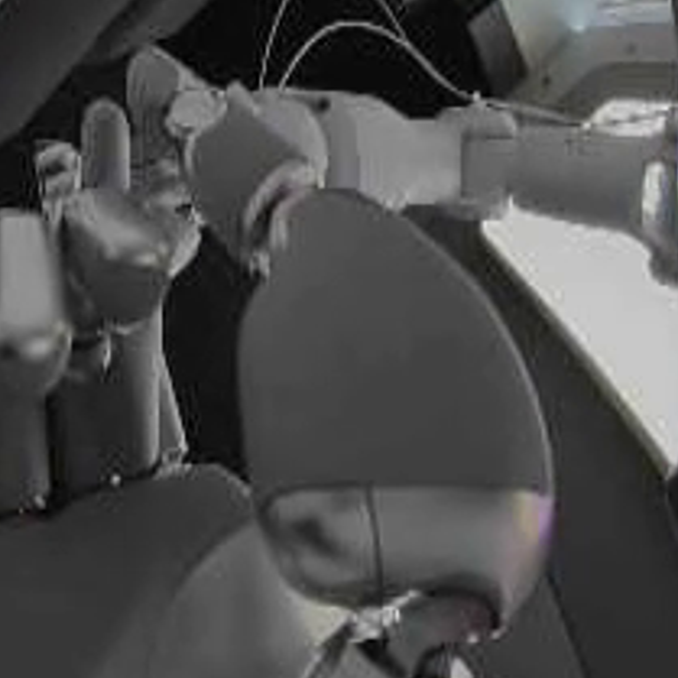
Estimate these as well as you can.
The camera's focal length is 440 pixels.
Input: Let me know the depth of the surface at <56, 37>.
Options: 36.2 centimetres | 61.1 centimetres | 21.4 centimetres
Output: 36.2 centimetres
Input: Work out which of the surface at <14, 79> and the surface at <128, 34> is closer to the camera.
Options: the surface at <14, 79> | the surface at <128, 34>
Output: the surface at <14, 79>
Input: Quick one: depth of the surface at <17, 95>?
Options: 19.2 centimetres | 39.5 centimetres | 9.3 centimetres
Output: 39.5 centimetres
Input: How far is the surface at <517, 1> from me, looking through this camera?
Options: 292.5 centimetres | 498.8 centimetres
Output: 292.5 centimetres
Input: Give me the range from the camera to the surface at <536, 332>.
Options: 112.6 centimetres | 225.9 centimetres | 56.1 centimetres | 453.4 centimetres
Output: 225.9 centimetres
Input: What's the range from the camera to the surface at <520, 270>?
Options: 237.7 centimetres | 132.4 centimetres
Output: 237.7 centimetres
